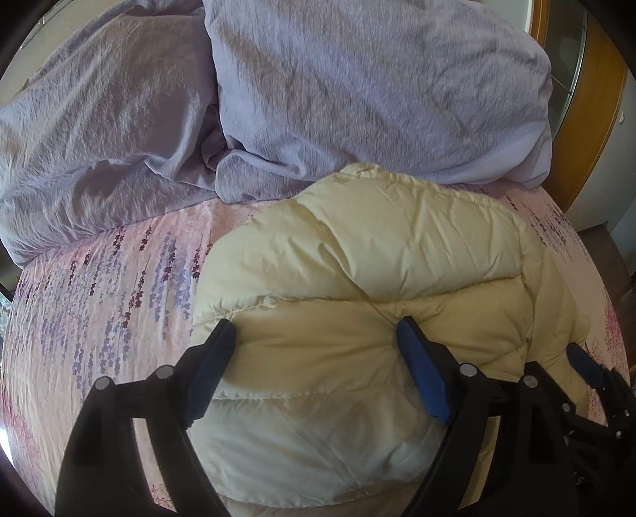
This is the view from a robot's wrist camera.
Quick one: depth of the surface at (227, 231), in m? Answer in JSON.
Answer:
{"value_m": 0.255}
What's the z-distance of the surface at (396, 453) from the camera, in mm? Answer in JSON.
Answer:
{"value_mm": 74}
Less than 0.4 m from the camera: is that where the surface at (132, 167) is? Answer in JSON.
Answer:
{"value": true}
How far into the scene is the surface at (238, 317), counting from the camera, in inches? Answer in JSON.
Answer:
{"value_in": 4.5}
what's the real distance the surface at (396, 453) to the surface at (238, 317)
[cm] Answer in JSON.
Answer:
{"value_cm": 9.7}
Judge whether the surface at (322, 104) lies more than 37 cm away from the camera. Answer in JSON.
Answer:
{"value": false}
